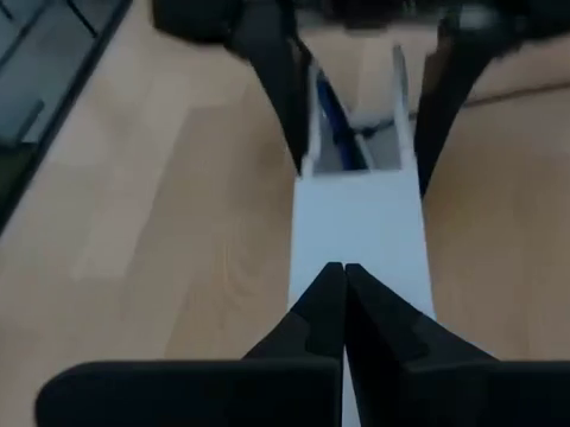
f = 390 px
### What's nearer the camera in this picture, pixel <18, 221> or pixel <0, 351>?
pixel <0, 351>

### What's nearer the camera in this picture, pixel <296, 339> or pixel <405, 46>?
pixel <296, 339>

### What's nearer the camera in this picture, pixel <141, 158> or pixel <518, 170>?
pixel <518, 170>

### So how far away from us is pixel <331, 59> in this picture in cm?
28 cm

